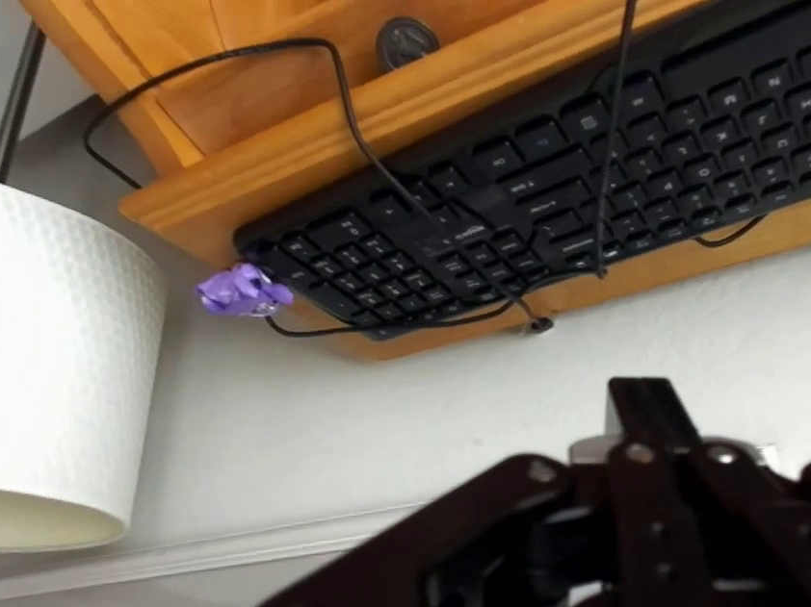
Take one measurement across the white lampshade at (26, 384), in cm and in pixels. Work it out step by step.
Actual size ≈ 30.5 cm
Edge pixels: (26, 192), (26, 552)
Apparent size = 552 − 192 = 360 px
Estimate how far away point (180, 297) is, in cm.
75.8
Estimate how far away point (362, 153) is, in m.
0.354
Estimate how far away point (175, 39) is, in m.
0.416
